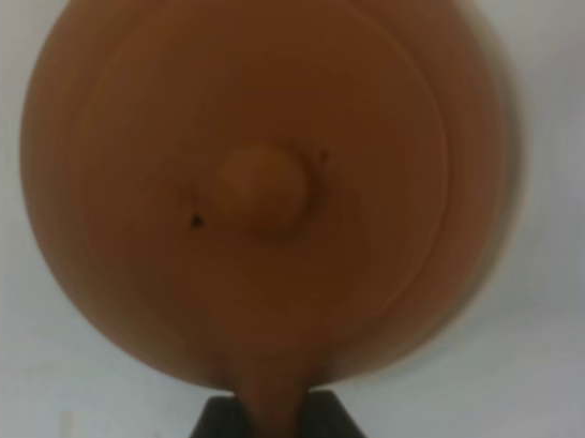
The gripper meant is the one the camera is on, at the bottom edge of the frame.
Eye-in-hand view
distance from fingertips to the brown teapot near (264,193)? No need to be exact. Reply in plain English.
2 in from the fingertips.
